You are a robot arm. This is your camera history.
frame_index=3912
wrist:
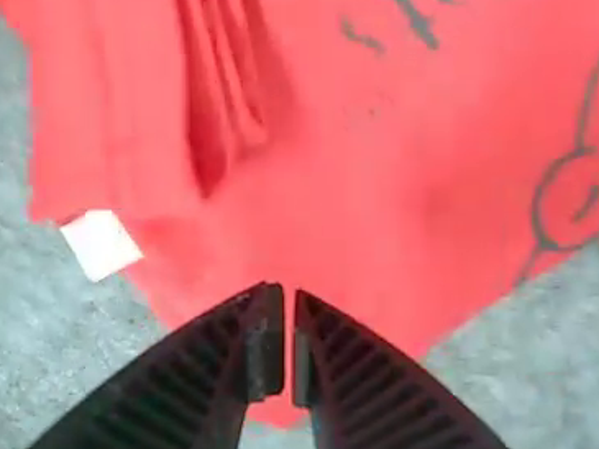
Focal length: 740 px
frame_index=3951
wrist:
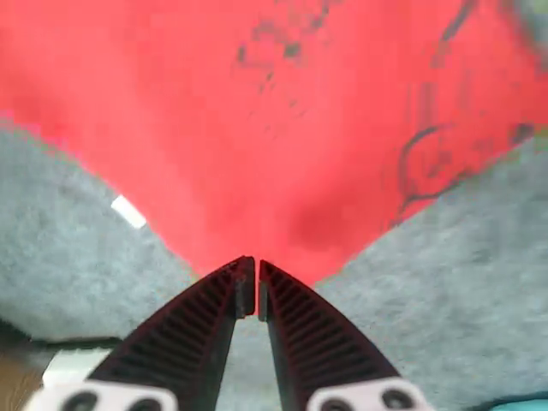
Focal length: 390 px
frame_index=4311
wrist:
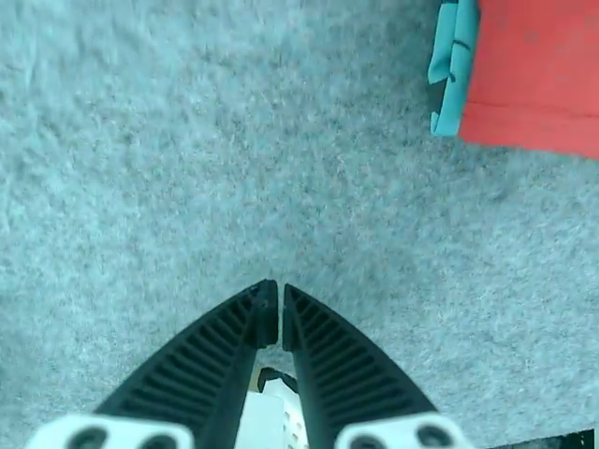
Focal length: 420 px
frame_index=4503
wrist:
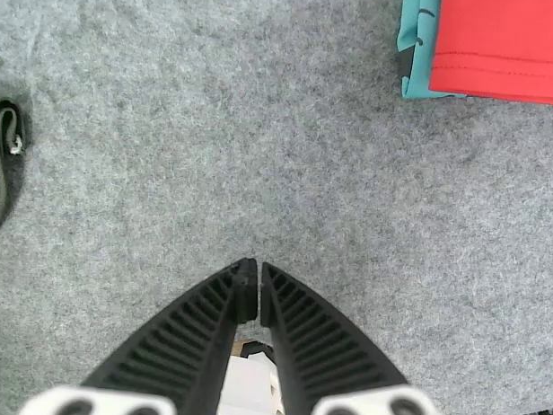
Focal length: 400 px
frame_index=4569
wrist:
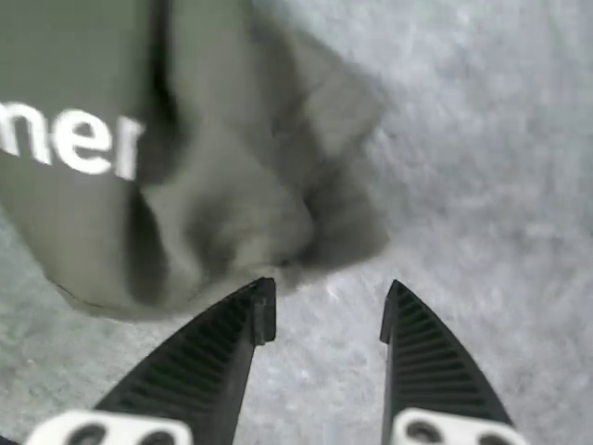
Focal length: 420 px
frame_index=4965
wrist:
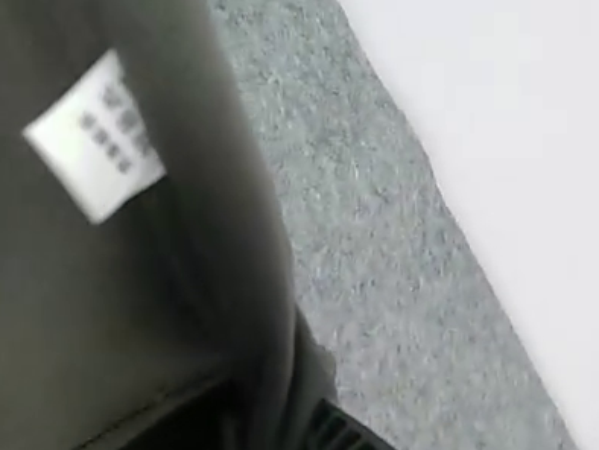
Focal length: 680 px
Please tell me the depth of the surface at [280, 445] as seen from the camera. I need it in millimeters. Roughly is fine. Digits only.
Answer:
118
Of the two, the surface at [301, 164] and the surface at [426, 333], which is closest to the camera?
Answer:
surface at [301, 164]
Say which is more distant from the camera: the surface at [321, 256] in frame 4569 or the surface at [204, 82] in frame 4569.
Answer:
surface at [321, 256] in frame 4569
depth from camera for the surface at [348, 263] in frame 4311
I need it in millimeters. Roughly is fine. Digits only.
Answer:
241
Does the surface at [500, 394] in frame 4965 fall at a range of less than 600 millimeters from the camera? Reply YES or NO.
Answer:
YES.
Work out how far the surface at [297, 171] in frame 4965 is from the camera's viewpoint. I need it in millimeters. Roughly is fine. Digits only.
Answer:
274
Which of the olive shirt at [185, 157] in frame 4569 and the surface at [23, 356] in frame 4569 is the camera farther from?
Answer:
surface at [23, 356] in frame 4569
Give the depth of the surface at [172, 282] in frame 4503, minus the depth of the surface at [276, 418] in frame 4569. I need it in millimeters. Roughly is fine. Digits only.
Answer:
38
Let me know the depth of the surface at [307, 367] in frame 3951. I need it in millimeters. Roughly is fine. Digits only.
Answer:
84
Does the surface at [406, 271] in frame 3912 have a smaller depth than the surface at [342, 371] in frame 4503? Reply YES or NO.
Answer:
NO.
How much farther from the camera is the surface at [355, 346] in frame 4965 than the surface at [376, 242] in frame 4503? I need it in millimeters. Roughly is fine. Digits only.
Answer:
45
